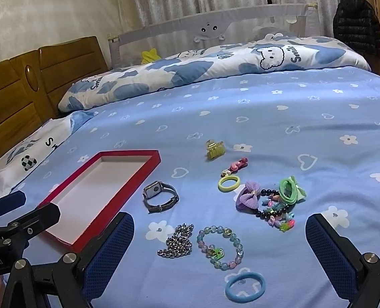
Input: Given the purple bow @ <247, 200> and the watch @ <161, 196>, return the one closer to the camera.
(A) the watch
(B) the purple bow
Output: (B) the purple bow
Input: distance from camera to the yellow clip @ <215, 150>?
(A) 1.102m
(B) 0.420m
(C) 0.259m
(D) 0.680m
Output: (B) 0.420m
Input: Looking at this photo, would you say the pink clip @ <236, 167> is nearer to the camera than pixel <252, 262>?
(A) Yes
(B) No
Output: (B) No
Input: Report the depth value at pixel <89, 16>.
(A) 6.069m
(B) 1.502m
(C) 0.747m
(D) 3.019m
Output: (B) 1.502m
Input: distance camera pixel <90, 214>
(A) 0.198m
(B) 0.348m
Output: (B) 0.348m
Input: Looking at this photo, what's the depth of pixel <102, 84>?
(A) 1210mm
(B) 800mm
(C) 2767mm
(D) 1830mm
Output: (A) 1210mm
